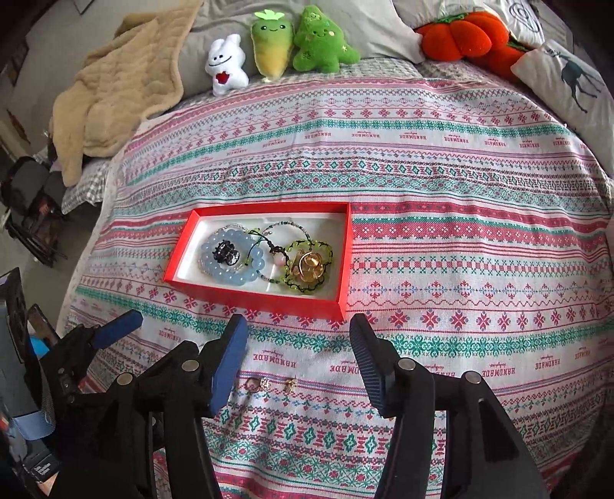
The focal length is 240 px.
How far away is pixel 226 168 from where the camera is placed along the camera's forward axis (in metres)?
0.341

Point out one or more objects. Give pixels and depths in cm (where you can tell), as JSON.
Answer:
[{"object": "blue bead bracelet", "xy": [226, 275]}, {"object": "orange pumpkin cushion", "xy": [456, 34]}, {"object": "green bead bracelet", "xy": [326, 250]}, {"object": "red box", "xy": [257, 301], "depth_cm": 20.6}, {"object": "beige blanket", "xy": [114, 100]}, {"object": "black brooch", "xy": [226, 253], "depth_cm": 22.3}]

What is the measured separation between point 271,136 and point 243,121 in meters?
0.082

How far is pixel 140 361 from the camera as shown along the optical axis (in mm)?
236

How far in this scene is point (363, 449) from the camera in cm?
14.3

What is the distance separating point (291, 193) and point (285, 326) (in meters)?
0.160

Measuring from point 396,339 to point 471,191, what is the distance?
0.663 feet

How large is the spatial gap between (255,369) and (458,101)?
1.625 ft

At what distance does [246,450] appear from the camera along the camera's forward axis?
16.1 cm

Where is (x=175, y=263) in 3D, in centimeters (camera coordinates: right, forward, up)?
(-13.6, 23.2, -0.5)

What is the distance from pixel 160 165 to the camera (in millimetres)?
440

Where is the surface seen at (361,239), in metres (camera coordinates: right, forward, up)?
(0.066, 0.246, 0.021)

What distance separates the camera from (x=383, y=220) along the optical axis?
246 mm

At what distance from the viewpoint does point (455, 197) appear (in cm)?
22.6

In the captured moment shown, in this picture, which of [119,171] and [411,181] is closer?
[411,181]

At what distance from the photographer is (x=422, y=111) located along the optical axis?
11.07 inches

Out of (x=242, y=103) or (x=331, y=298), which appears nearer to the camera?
(x=331, y=298)

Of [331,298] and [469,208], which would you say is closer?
[331,298]
